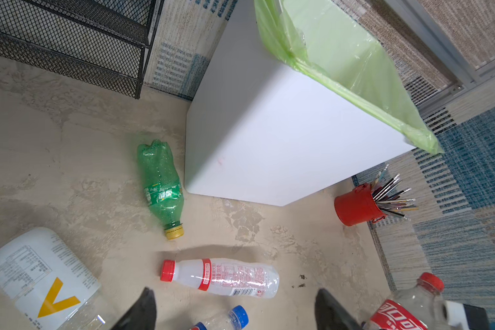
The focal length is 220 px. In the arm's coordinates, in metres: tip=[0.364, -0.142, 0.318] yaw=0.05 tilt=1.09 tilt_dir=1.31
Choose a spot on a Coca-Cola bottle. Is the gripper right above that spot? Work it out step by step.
Coca-Cola bottle: pixel (401, 326)
Spot straight below the gripper: (127, 311)
Offset right in the picture: about 0.372 m
Offset up in the picture: about -0.024 m
Picture right, in the arm's axes = (cos(yaw), sin(yaw)) = (cos(0.05), sin(0.05)) = (0.999, 0.050)
Picture up, in the arm's axes = (-sin(yaw), cos(yaw)) = (-0.050, 0.999)
Move = offset right * picture right + offset up * picture up = 0.372 * (0.999, 0.050) + (-0.024) * (-0.050, 0.999) = (0.373, -0.005) m
Goal = tip + move = (0.364, -0.142) + (0.373, -0.005) = (0.737, -0.147) m
Length of the move = sqrt(0.373^2 + (-0.005)^2) = 0.373 m
Lined up (within 0.02 m)? 0.373 >= 0.02, so no
